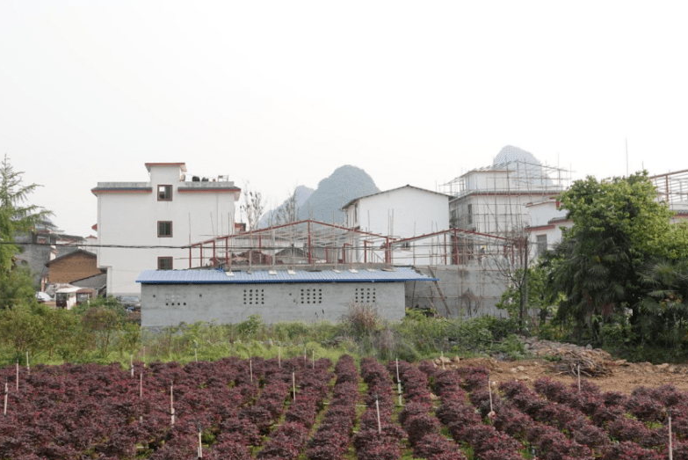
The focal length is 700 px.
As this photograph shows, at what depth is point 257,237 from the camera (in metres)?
30.2

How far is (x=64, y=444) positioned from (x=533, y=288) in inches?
720

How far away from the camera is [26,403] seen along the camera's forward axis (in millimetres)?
12503

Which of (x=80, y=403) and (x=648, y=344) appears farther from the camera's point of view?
(x=648, y=344)

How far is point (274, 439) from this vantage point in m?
9.25

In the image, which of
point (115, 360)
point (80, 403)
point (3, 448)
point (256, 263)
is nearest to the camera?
point (3, 448)

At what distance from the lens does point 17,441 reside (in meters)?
9.22

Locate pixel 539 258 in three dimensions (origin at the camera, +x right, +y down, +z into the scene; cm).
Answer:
(656, 94, 2384)

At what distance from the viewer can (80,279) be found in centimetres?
4684

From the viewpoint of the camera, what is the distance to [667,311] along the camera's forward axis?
1930 cm

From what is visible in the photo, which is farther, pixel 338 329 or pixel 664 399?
pixel 338 329

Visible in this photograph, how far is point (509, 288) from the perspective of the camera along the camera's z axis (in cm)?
2490

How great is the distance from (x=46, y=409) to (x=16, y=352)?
25.4 ft

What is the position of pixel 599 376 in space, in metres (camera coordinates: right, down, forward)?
(6.21, 3.57, 17.44)

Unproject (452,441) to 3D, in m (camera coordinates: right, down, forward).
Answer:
(1.55, 3.02, 10.17)

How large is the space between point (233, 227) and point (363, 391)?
1170 inches

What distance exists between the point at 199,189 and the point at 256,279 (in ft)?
63.7

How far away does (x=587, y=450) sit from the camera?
894cm

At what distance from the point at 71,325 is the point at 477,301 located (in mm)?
16283

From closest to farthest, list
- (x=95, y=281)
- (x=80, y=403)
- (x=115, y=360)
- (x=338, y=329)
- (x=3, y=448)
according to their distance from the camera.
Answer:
(x=3, y=448) < (x=80, y=403) < (x=115, y=360) < (x=338, y=329) < (x=95, y=281)

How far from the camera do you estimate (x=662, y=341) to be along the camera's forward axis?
65.3 feet

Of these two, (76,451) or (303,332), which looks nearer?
(76,451)

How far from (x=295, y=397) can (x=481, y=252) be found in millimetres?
21453
